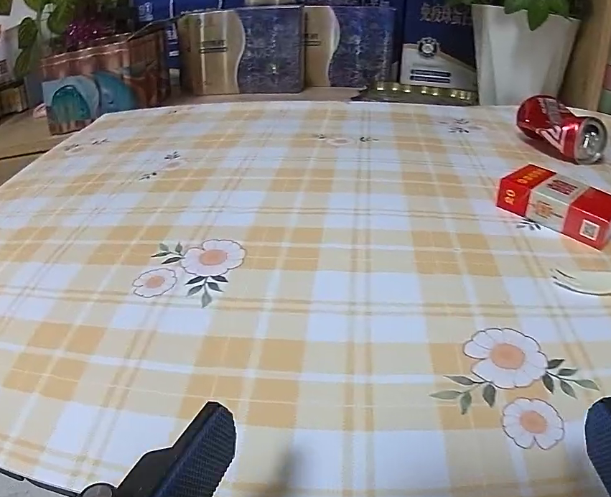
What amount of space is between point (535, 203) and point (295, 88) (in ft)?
1.975

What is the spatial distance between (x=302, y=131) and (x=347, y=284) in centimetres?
28.2

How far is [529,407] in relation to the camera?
0.155m

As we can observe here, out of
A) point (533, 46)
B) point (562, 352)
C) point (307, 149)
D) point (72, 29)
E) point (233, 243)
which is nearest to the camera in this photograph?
point (562, 352)

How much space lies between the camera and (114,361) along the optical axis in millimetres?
192

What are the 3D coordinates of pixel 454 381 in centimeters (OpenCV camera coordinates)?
(6.2, 5.6, 17.2)

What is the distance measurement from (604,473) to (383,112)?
512 mm

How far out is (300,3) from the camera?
0.737 m

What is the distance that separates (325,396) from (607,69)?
0.700 meters

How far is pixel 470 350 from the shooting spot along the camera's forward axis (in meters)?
0.187

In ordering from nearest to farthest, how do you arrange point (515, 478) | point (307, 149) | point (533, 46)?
point (515, 478)
point (307, 149)
point (533, 46)

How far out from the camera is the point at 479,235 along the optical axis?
0.274 metres

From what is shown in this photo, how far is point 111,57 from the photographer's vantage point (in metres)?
0.632

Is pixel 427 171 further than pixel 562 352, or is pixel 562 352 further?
pixel 427 171

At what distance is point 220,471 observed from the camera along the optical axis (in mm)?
104

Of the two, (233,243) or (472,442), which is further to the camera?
(233,243)

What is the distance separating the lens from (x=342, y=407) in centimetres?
16.6

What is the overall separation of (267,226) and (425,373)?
15.2 cm

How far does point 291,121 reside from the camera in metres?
0.507

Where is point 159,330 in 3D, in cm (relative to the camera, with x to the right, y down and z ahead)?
(-7.4, 3.9, 20.9)

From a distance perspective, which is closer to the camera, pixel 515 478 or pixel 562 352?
pixel 515 478

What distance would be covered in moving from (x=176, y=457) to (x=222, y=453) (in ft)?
0.075

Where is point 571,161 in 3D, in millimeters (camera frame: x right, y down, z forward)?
(279, -100, 407)
